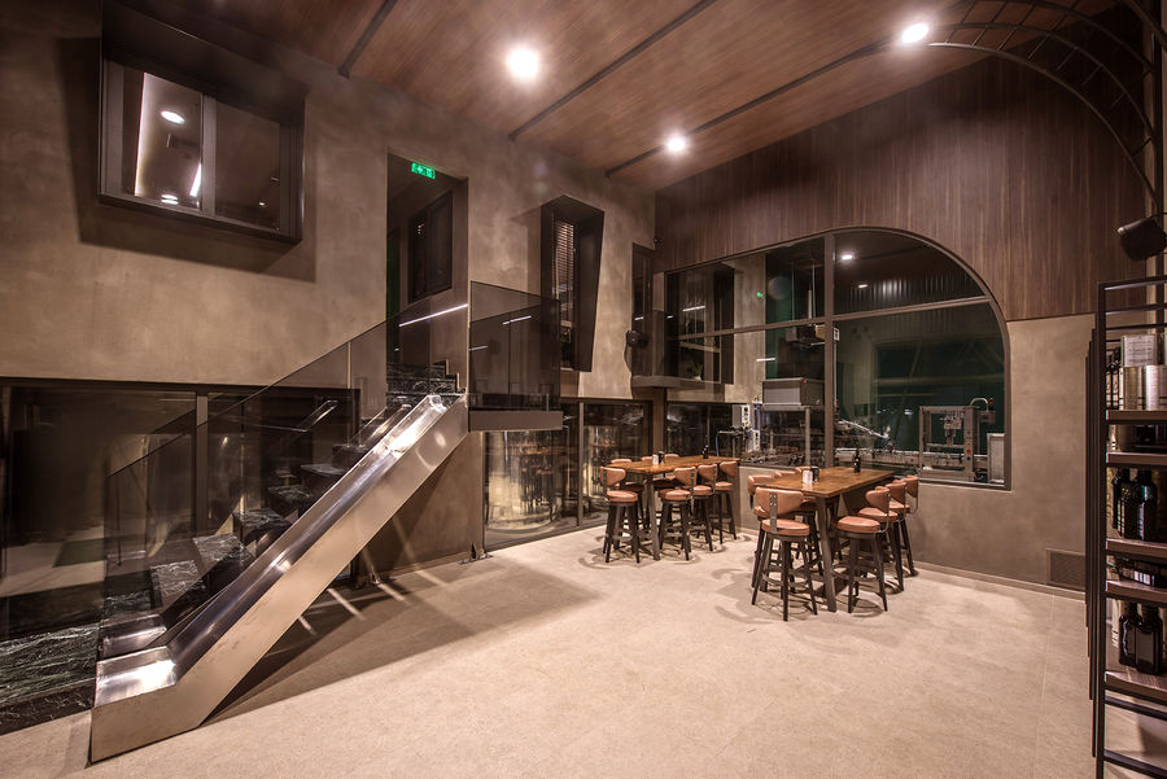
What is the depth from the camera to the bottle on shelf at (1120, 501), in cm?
258.8
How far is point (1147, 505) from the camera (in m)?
2.184
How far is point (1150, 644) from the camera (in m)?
2.195
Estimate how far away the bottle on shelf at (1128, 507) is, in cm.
230.1
